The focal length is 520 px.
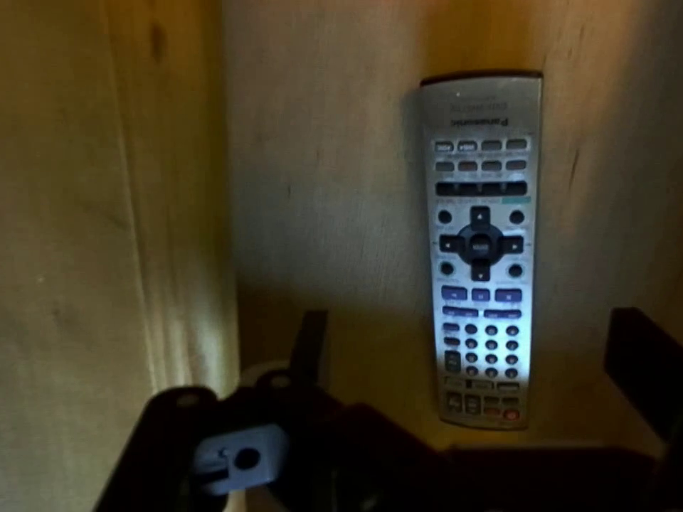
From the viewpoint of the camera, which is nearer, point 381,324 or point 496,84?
point 496,84

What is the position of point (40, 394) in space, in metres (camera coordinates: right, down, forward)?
(-0.090, 0.042, 0.163)

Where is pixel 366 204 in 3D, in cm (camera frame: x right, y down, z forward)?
(1.0, -2.0, 20.4)

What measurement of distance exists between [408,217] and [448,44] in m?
0.063

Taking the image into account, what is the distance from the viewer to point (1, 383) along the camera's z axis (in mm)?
166

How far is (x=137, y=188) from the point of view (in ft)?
0.414

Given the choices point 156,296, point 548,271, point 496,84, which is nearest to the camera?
point 156,296

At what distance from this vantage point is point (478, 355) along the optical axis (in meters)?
0.210

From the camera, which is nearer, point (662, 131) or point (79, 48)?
point (79, 48)

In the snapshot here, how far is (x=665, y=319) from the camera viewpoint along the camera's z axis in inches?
7.74

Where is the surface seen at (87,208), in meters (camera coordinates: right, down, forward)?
(-0.061, -0.011, 0.130)

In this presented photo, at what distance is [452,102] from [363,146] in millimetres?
37

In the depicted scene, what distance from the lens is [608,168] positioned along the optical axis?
0.594 feet

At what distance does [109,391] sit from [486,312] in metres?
0.133

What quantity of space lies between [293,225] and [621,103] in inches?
5.05

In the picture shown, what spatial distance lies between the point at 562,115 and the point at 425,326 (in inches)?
3.85

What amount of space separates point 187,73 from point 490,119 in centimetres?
9.9

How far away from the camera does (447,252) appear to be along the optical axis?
0.196m

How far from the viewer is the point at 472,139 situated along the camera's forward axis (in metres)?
0.178

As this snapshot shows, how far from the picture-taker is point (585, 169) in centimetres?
18.3

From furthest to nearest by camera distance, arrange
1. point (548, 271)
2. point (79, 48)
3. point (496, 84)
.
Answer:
1. point (548, 271)
2. point (496, 84)
3. point (79, 48)

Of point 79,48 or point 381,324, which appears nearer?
point 79,48

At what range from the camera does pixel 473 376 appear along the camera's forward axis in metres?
0.214
